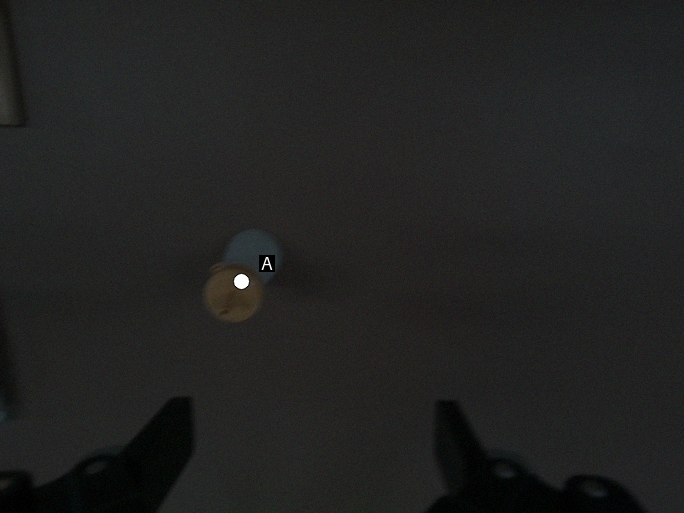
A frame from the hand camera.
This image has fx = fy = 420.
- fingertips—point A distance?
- 9.6 in
